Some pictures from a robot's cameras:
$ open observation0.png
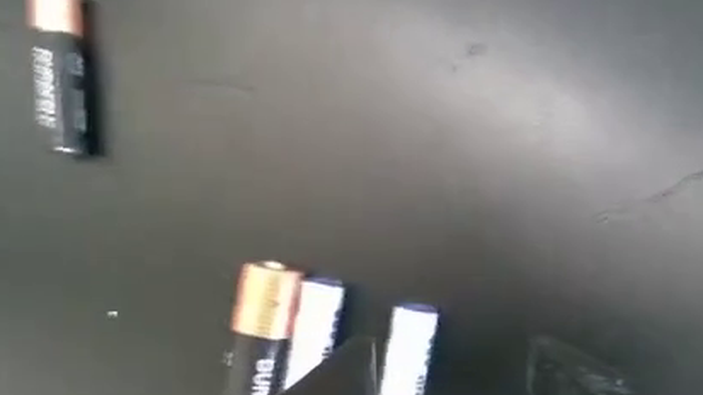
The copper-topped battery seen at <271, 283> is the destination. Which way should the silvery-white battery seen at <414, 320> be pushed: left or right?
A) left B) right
A)
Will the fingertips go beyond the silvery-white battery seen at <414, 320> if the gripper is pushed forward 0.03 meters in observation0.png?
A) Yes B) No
A)
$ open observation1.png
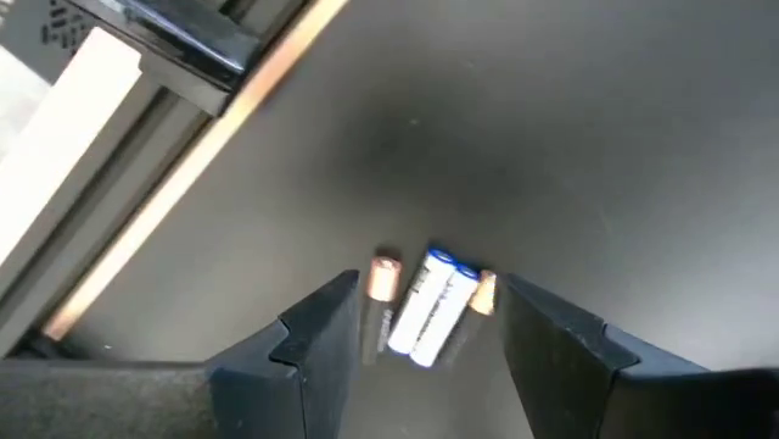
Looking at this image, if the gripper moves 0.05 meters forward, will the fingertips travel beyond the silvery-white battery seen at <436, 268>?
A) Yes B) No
A)
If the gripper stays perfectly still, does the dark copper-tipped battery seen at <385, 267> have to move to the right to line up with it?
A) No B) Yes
B)
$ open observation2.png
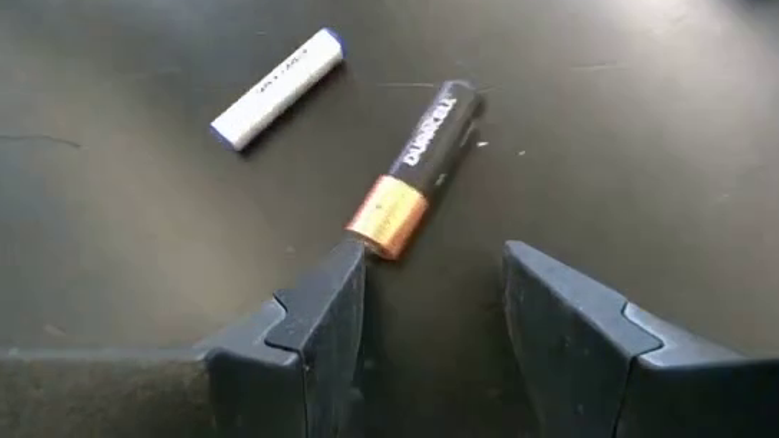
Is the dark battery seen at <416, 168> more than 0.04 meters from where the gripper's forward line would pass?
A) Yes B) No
B)
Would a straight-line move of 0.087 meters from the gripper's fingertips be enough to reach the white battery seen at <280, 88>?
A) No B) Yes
B)
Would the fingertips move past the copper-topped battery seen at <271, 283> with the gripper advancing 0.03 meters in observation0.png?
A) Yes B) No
A)
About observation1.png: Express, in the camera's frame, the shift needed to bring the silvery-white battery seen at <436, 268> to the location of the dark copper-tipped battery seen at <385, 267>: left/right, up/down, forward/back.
0.018 meters left / 0.000 meters up / 0.000 meters forward.
